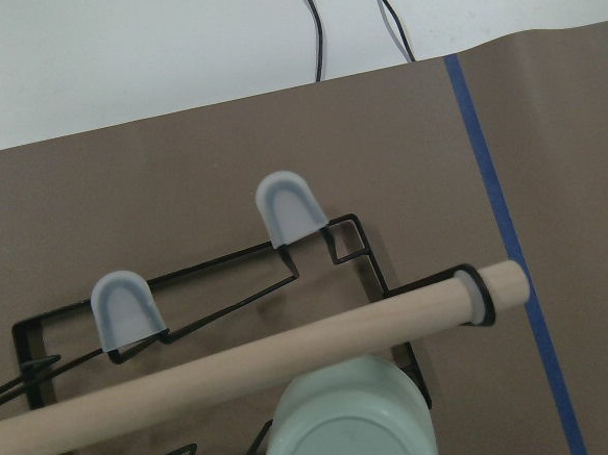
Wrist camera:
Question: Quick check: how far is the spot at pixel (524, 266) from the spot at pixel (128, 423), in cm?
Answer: 27.6 cm

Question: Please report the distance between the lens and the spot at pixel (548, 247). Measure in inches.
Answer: 12.9 in

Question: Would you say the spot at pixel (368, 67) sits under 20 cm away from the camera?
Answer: No

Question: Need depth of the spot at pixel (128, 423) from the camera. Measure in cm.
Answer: 13.7 cm

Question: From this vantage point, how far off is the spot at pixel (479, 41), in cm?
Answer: 47.6 cm

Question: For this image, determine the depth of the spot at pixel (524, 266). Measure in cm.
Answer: 32.6 cm

